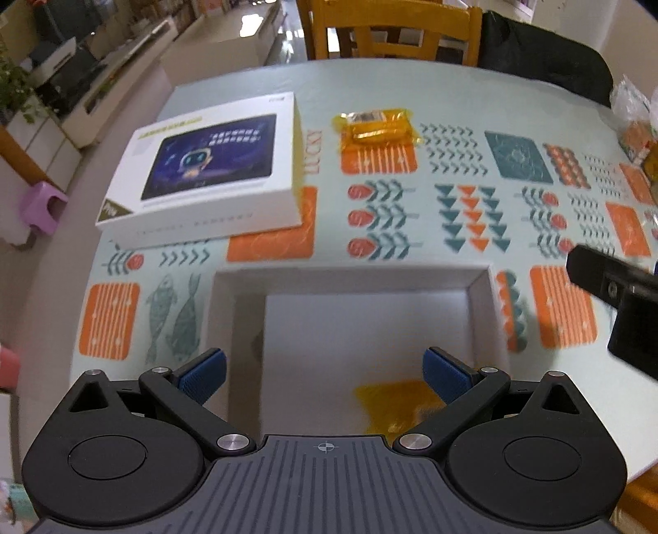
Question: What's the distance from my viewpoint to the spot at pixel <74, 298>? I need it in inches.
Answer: 47.8in

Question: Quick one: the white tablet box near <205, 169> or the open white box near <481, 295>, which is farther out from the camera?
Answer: the white tablet box

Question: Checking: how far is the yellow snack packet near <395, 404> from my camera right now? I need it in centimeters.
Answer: 26.0cm

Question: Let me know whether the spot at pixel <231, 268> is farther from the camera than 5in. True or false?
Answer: true

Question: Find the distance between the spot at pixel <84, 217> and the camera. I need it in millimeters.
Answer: 1424mm

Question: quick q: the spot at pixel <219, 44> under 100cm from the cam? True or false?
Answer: false

